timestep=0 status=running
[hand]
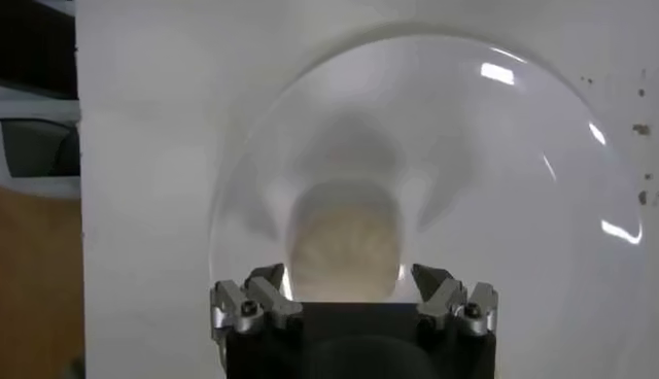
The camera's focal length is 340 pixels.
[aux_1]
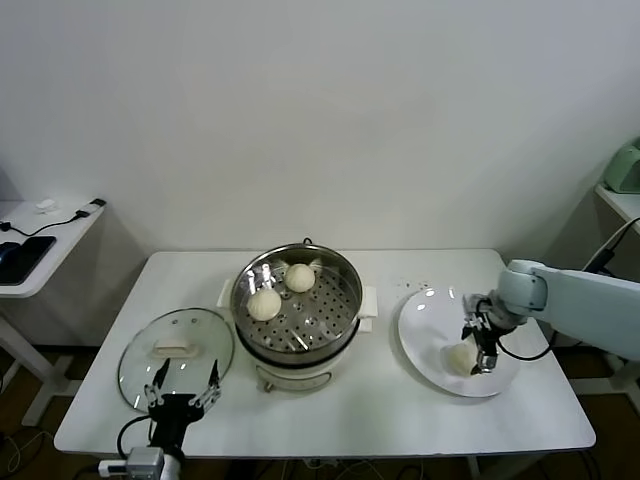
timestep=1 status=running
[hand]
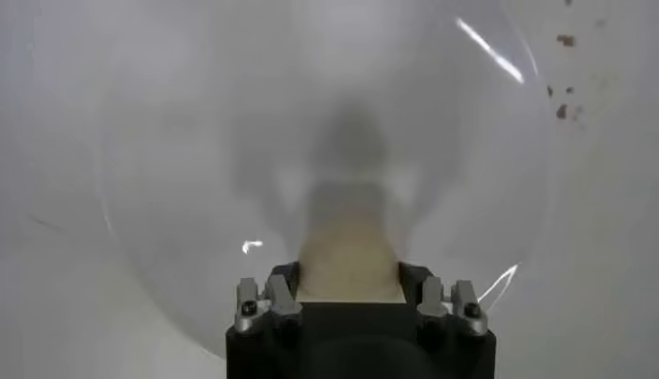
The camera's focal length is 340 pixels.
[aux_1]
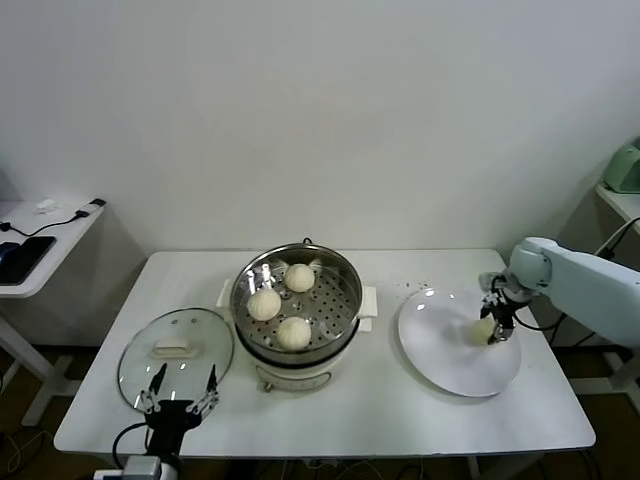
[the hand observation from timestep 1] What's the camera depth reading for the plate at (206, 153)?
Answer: The camera is 0.243 m from the plate at (206, 153).
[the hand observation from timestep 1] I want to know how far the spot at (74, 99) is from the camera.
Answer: The camera is 0.237 m from the spot at (74, 99).
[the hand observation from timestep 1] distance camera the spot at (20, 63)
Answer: Roughly 0.233 m from the viewpoint.
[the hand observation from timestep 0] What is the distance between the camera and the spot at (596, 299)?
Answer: It's about 0.268 m away.
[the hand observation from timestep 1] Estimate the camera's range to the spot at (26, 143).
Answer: Looks like 0.237 m.
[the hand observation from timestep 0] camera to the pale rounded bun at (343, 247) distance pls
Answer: Maybe 0.271 m.
